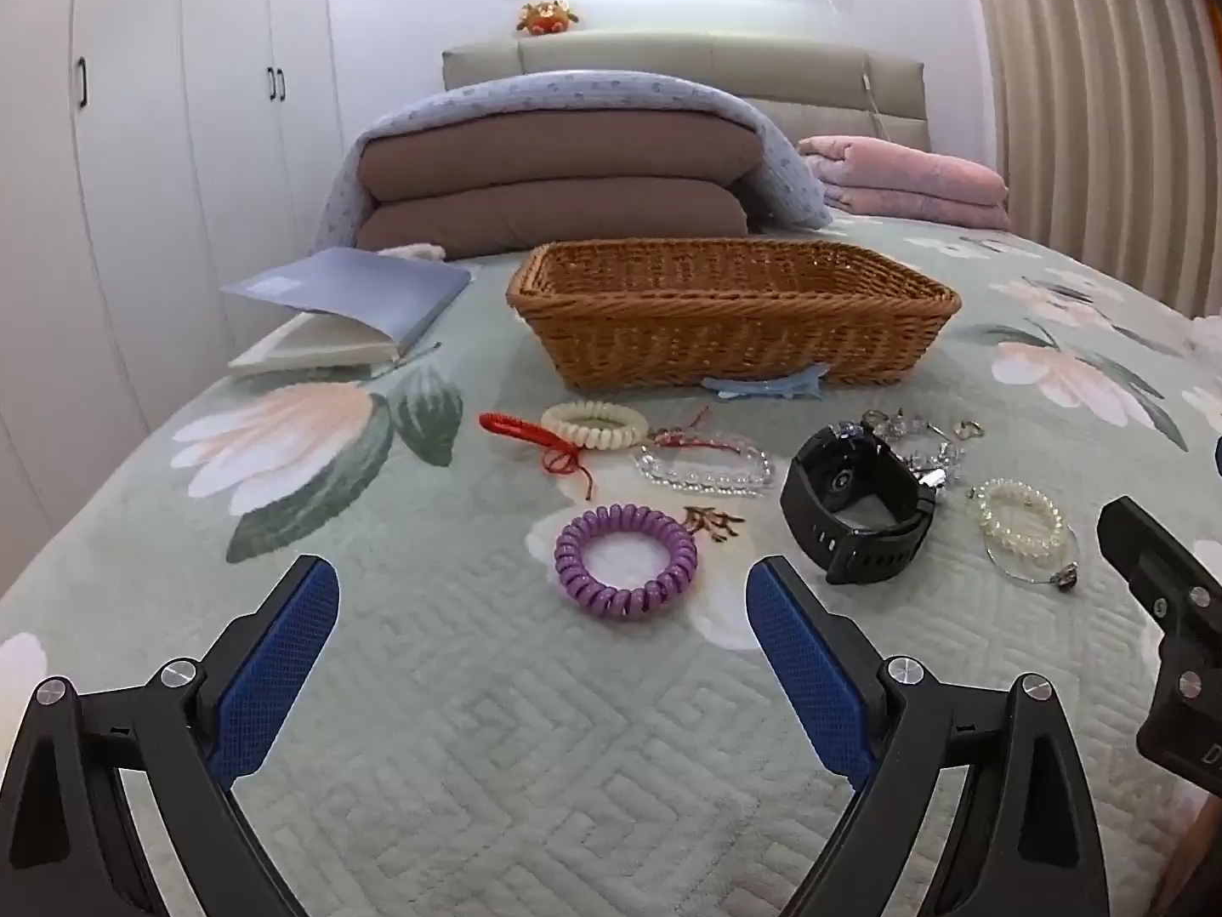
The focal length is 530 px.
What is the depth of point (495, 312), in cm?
49.4
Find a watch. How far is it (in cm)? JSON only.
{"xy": [842, 466], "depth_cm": 19.5}
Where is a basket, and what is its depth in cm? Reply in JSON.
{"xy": [633, 312], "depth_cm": 25.9}
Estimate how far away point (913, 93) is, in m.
1.411
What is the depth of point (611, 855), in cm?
9.5
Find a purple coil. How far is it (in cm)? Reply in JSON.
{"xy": [657, 593], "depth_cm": 16.2}
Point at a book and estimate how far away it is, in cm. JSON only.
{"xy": [365, 304], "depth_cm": 42.5}
